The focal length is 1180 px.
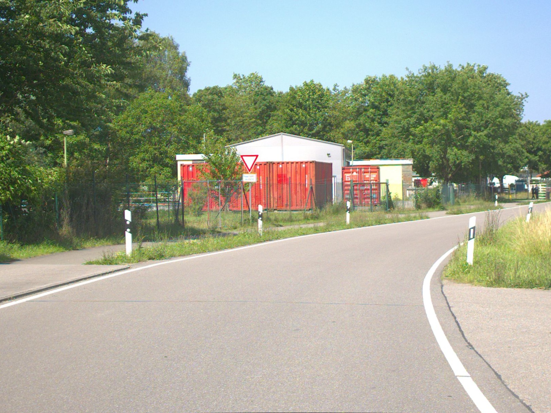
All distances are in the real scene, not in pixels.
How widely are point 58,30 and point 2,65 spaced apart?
1747 mm

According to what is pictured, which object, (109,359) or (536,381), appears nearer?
(536,381)

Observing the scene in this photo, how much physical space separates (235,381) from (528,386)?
2.35 metres

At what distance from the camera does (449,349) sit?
11545 mm

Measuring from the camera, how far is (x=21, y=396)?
28.2 feet

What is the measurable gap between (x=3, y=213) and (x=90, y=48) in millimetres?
6453

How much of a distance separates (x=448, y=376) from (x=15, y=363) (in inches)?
147

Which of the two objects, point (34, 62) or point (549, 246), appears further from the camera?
point (34, 62)

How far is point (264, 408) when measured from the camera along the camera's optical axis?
8209 millimetres

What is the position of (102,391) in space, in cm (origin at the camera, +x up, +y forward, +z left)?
(-137, 882, 129)

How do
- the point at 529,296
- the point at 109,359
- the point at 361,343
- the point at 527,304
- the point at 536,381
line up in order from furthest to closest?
the point at 529,296 → the point at 527,304 → the point at 361,343 → the point at 109,359 → the point at 536,381

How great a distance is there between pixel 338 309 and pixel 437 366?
471 centimetres

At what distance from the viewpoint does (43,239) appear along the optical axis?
29280 mm

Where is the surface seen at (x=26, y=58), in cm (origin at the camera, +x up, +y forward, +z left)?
(384, 3085, 651)

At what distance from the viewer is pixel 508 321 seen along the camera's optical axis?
1434 cm

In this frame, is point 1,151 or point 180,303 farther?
point 1,151

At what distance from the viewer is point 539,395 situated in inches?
358

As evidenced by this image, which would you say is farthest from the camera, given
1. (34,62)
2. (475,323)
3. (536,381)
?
(34,62)

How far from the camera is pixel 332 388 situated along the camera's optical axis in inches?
365

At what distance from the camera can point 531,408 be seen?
8.47m

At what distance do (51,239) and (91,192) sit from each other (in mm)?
3089

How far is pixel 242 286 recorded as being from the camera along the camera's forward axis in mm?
18365

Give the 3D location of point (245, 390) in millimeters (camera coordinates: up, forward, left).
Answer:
(-1389, 8978, 230)
